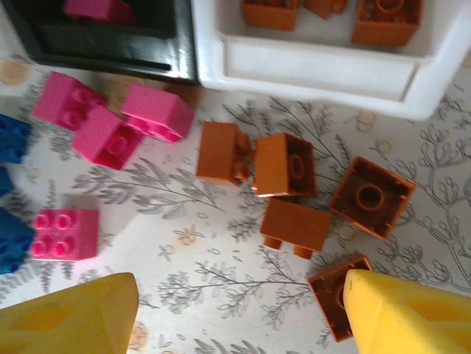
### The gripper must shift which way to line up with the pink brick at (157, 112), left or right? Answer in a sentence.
In this image, the pink brick at (157, 112) sits on the gripper's left.

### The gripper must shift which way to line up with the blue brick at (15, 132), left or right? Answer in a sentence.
In this image, the blue brick at (15, 132) sits on the gripper's left.

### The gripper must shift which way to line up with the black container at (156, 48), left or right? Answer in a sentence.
In this image, the black container at (156, 48) sits on the gripper's left.

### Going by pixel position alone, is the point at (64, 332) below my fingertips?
Yes.

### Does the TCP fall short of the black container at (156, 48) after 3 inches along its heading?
yes

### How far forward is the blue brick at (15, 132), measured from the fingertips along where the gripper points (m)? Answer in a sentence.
Measured along the approach axis, the fingertips are short of the blue brick at (15, 132) by 0.128 meters.

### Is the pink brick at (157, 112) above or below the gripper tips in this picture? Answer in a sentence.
The pink brick at (157, 112) appears above the gripper tips in the picture.

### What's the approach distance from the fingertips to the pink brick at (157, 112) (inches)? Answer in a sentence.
Looking down the gripper's axis, the fingertips are behind the pink brick at (157, 112) by 3.7 inches.

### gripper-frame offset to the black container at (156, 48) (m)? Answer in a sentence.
The fingertips will meet the black container at (156, 48) after a gripper-frame move of 0.046 meters left, 0.069 meters up and 0.105 meters forward.

